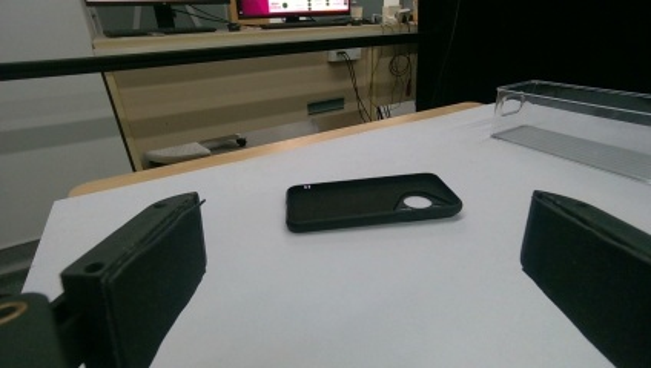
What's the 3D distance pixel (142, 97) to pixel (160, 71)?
approximately 4.8 inches

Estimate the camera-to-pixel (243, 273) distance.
approximately 10.0 inches

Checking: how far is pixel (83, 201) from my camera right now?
approximately 14.4 inches

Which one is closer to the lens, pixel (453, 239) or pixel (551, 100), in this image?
pixel (453, 239)

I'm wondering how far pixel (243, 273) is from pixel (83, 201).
approximately 9.4 inches

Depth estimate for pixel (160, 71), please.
approximately 50.0 inches

